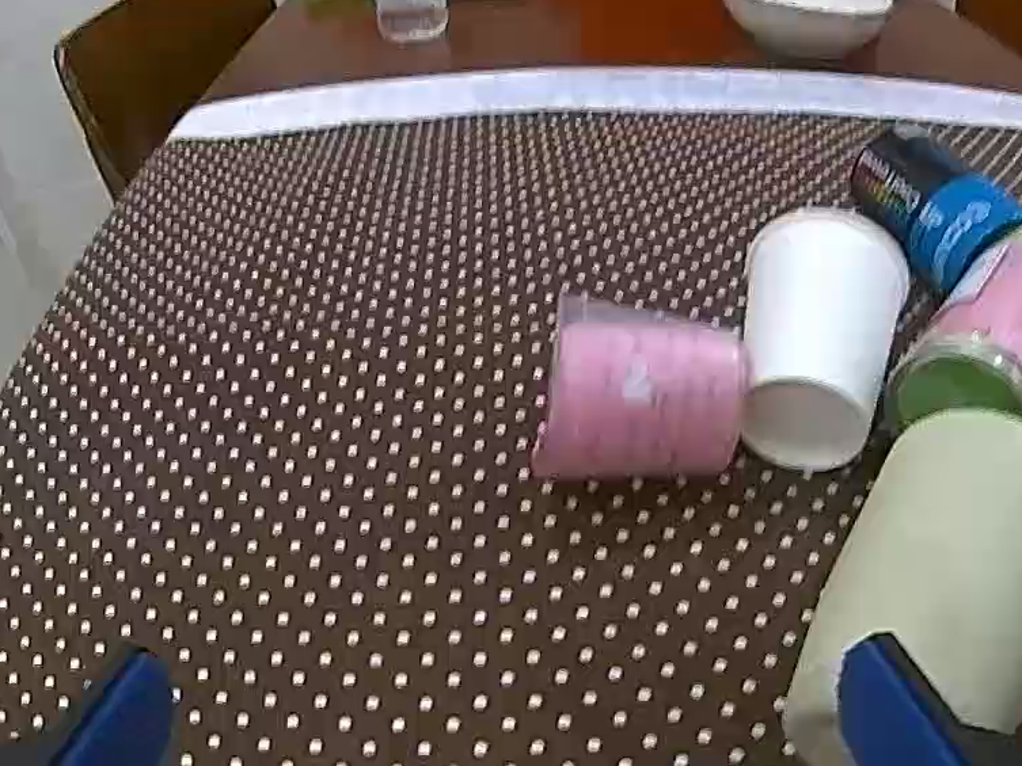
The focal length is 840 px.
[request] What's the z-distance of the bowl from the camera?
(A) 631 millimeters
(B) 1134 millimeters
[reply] A
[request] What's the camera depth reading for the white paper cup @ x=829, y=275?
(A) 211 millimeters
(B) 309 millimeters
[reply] B
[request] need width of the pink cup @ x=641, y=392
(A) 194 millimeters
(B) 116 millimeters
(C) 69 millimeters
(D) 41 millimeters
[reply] C
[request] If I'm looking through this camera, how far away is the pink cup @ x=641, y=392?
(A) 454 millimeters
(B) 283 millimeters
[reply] B
